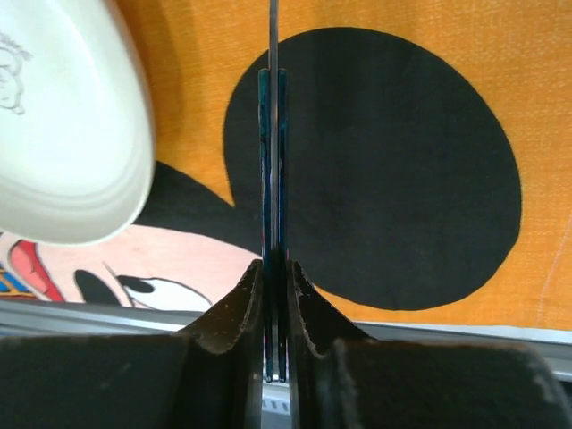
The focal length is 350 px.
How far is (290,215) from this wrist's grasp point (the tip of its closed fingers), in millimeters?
44

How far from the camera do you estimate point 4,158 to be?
208 mm

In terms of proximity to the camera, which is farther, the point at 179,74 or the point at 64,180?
the point at 64,180

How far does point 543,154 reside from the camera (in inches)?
5.42

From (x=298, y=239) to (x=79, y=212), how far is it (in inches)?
5.34

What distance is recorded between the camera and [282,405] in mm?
336

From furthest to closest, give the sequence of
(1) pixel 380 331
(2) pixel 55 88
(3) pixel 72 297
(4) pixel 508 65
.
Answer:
(3) pixel 72 297
(1) pixel 380 331
(2) pixel 55 88
(4) pixel 508 65

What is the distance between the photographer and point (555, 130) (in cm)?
13.1

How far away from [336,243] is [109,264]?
172 millimetres

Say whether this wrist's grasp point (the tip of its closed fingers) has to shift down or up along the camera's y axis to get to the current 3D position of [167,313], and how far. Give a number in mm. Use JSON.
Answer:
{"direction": "down", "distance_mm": 59}

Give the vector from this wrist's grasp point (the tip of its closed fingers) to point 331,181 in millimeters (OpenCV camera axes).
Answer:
(25, -37, 19)

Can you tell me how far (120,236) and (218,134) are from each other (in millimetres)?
116

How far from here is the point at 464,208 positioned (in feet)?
0.527

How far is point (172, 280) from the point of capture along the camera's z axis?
251 mm

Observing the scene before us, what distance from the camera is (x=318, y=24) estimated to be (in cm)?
12.8

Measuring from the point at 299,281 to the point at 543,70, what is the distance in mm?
112

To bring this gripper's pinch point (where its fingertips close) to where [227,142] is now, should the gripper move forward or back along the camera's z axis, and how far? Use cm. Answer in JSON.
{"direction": "forward", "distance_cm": 1.9}

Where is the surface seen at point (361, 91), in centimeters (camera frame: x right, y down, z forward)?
(3.0, -5.0, 13.9)

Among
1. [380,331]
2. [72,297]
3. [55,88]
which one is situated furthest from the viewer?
[72,297]

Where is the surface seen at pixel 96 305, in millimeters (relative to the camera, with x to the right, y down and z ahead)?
(-168, 77, 307)

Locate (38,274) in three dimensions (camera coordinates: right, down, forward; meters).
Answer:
(-0.209, 0.048, 0.293)

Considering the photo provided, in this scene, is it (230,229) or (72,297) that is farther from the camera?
(72,297)

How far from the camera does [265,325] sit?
0.119 metres

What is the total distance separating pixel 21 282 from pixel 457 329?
0.356 meters

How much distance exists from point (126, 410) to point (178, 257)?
0.212m

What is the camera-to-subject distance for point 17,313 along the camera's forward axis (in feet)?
1.162

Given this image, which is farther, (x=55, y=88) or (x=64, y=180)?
(x=64, y=180)
